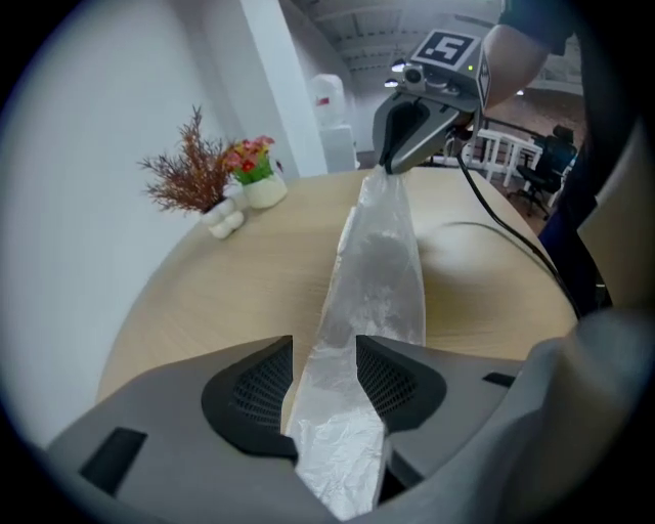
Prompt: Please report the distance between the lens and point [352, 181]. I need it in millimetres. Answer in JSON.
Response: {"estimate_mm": 395}

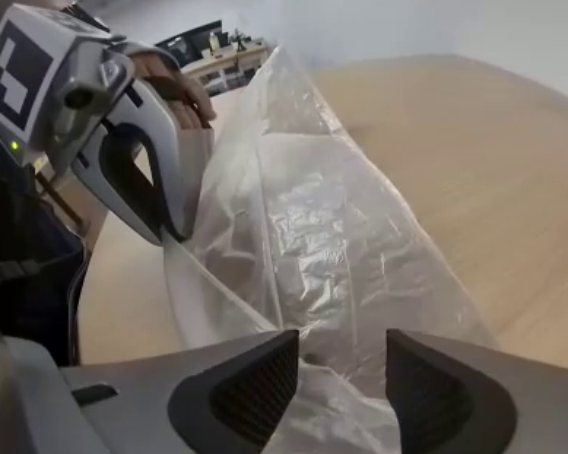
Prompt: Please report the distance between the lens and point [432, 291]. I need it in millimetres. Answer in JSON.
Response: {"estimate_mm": 108}

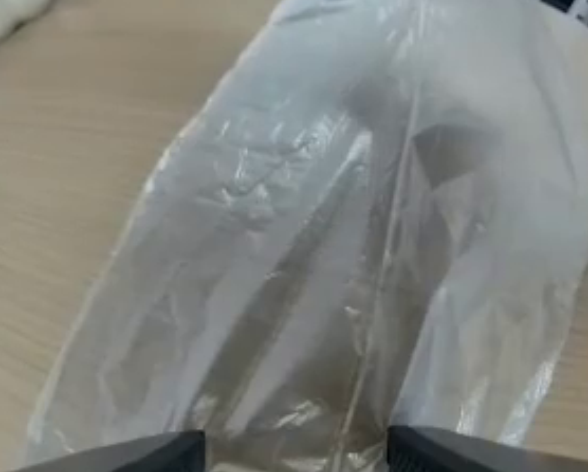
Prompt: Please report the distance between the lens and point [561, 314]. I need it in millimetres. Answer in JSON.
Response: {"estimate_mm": 120}

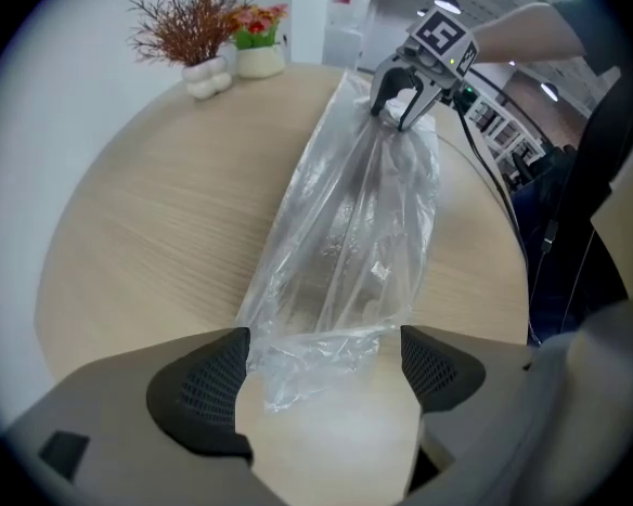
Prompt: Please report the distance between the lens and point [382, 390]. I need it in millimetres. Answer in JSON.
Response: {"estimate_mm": 109}

